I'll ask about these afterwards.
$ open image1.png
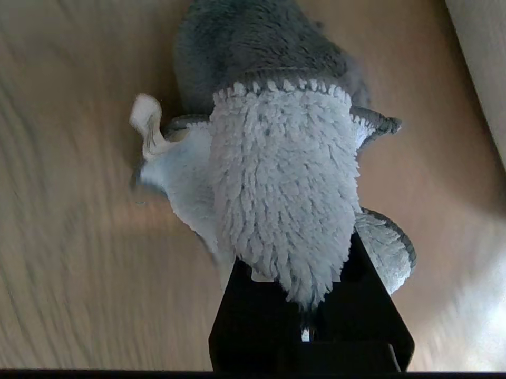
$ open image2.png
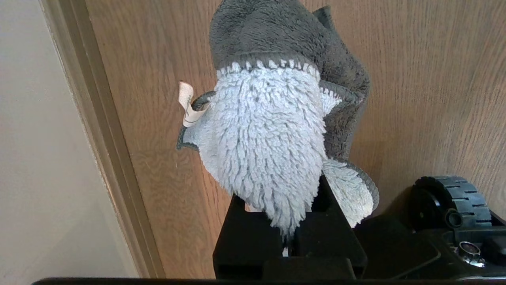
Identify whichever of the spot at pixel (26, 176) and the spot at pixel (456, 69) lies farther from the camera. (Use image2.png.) The spot at pixel (456, 69)
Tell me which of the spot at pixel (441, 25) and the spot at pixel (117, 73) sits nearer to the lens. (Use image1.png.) The spot at pixel (117, 73)
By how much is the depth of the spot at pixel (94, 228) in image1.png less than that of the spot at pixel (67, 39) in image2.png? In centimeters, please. 15.2 cm
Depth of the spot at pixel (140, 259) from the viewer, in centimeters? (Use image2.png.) 55.2 cm
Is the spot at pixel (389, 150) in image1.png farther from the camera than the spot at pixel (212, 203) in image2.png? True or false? False
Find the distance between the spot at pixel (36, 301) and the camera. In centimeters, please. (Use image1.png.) 20.5 cm
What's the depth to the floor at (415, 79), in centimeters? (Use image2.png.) 43.5 cm
